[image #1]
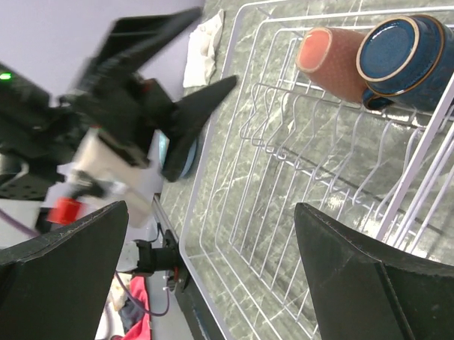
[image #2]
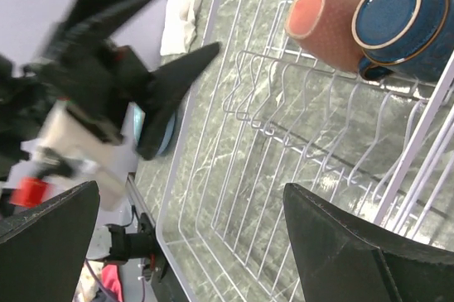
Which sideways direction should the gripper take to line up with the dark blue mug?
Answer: Right
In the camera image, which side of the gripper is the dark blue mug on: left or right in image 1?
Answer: Right
